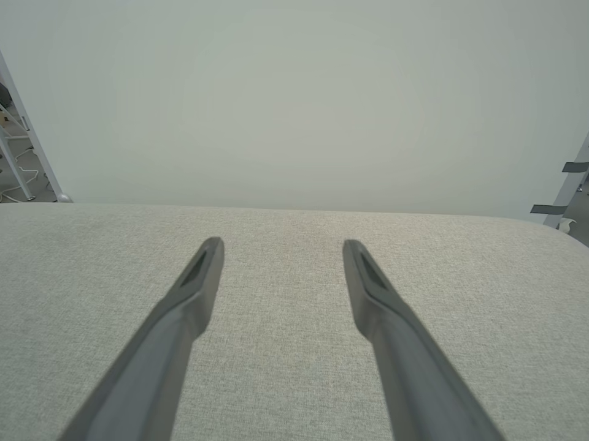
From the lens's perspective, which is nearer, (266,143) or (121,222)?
(121,222)

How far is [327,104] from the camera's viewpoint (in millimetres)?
568

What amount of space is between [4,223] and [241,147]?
43.2cm

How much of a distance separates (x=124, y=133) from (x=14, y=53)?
0.28 metres

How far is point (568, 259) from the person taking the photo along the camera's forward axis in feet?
1.25

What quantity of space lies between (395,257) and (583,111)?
0.46 m

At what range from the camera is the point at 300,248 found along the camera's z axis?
37.5 cm

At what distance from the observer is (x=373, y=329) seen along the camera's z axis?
8.3 cm

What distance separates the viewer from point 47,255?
1.161 feet

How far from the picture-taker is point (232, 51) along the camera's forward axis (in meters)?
0.54

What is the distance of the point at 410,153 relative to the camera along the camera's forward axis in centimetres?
59.9

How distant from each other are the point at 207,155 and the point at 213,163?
22 millimetres

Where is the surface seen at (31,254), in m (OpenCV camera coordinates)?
(-0.338, 0.044, 0.356)

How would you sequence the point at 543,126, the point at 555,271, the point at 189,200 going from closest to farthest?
1. the point at 555,271
2. the point at 543,126
3. the point at 189,200

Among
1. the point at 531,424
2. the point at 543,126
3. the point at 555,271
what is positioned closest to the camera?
the point at 531,424

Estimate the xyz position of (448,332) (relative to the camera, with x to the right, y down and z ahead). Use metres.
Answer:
(0.136, 0.100, 0.276)

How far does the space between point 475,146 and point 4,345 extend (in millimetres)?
731

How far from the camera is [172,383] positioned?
0.07m

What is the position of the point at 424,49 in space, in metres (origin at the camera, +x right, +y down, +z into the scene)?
(0.213, -0.280, 0.502)

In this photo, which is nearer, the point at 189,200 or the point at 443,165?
the point at 443,165

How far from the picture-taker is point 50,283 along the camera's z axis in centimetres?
31.2

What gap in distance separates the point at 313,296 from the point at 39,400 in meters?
0.24

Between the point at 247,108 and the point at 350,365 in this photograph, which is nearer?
the point at 350,365
